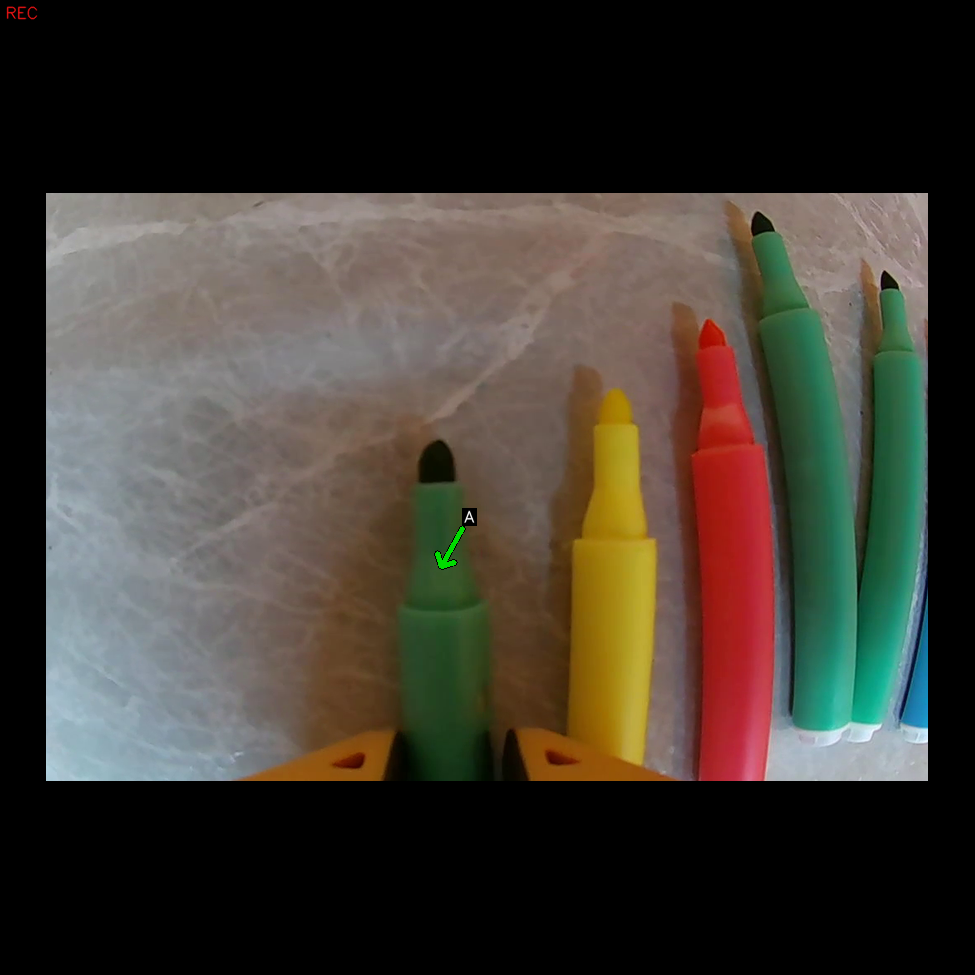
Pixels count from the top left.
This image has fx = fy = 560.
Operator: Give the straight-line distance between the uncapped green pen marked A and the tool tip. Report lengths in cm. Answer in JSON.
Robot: {"answer_cm": 3.2}
